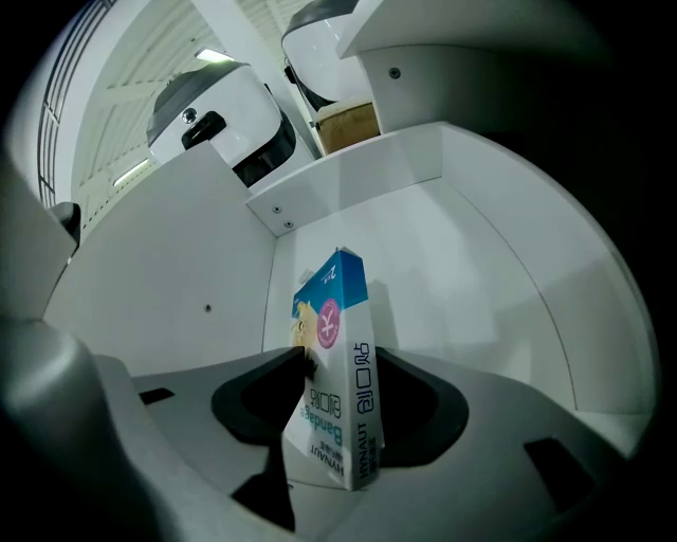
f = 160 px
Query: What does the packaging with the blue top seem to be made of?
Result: Thin cardboard
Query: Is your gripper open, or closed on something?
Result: It is closed on a box.
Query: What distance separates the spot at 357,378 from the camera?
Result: 70 millimeters
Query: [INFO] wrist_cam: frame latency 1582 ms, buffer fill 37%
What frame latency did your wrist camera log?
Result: 1582 ms
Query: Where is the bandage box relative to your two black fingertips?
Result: Between them
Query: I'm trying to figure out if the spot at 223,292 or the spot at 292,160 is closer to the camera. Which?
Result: The spot at 223,292
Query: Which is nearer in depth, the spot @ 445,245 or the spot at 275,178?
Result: The spot @ 445,245
